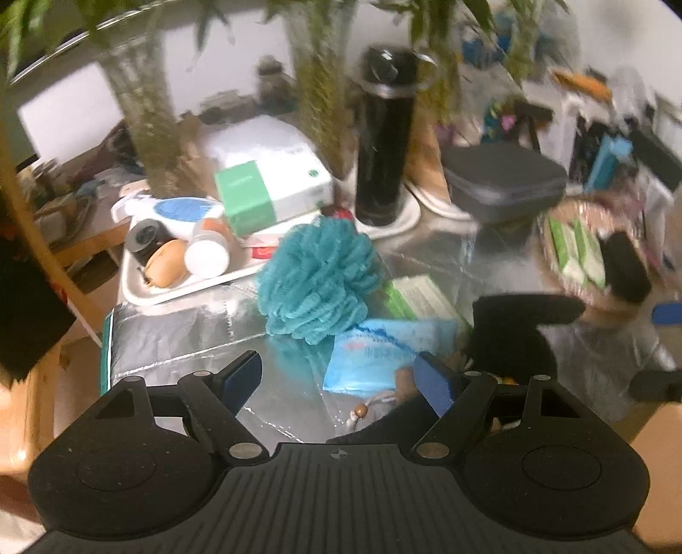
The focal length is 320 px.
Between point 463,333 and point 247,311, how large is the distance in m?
0.239

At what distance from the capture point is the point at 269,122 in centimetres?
46.4

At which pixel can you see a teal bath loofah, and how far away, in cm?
(320, 281), 25.8 cm

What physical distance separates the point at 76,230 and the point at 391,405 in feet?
2.596

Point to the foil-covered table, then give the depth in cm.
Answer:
(179, 337), 32.9 cm

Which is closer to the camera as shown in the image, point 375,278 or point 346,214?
point 375,278

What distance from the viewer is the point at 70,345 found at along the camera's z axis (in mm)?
777

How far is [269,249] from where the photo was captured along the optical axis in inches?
15.74

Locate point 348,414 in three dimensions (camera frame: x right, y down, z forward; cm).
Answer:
(0.9, 12.1, 27.9)

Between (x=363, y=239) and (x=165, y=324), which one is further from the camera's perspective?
(x=165, y=324)

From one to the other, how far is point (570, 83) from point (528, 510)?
0.854 metres

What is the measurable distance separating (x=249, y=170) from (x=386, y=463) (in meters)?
0.377

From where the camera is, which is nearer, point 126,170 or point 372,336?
point 372,336

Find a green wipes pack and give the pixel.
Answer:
(418, 294)

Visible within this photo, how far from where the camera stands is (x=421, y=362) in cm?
13.2

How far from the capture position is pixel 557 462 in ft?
0.155

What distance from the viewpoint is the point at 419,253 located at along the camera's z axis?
1.324 feet

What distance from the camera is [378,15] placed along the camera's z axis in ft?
2.172

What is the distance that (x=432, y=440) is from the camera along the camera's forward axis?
0.064 meters

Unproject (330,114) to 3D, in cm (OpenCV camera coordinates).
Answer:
(-1.3, -25.1, 42.2)

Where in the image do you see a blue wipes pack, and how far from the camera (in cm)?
(384, 350), 29.5 cm
